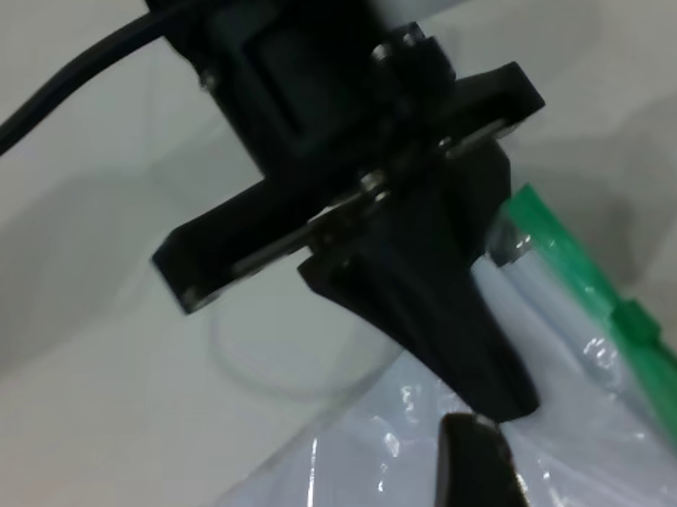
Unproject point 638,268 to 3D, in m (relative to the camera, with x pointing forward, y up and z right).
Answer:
(0.309, -0.005, 0.103)

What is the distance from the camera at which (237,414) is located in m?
0.35

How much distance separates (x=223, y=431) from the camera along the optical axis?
354 millimetres

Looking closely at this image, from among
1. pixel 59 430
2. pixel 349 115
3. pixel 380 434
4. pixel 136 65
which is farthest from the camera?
pixel 136 65

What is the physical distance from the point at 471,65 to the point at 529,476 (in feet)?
0.65

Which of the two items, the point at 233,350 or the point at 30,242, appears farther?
the point at 30,242

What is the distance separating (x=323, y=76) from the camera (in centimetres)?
20.5

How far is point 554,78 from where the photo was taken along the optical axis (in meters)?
0.37

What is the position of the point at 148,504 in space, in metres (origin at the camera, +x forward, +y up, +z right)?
(0.352, -0.102, -0.077)

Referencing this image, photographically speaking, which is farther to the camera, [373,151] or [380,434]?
[380,434]

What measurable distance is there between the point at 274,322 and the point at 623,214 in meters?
0.15

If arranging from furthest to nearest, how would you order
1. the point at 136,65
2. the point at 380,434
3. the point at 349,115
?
the point at 136,65 > the point at 380,434 > the point at 349,115

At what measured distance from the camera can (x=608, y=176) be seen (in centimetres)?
33.4

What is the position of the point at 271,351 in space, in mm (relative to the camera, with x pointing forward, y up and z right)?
(364, -41, -28)

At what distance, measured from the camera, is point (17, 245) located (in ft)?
1.61

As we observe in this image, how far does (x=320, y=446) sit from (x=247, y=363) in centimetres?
5.7

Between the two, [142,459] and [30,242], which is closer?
[142,459]

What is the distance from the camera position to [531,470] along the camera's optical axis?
277 mm

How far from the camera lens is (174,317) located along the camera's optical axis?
401 millimetres

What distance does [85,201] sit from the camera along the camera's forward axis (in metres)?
0.48

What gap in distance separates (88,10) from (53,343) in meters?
0.27

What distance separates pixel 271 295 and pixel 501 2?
0.17 meters

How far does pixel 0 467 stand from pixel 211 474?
0.12 m
